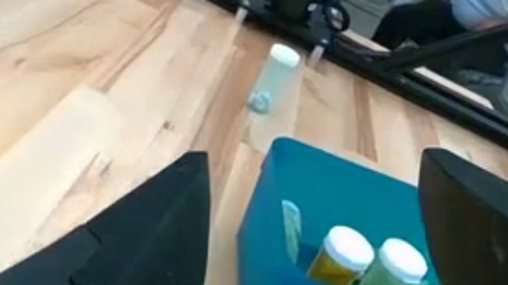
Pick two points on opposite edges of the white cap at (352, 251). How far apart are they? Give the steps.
Real span ≈ 2.7 cm
Endpoints: (328, 233), (369, 263)
Apparent span = √((369 − 328)² + (263 − 233)²) = 51 px
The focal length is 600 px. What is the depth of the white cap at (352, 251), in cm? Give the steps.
Depth = focal length × real span / apparent span = 600 × 2.7 / 51 = 31.8 cm
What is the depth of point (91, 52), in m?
0.518
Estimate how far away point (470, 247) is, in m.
0.084
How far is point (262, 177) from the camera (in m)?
0.373
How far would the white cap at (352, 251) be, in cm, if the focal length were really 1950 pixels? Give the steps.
Depth = focal length × real span / apparent span = 1950 × 2.7 / 51 = 103.2 cm
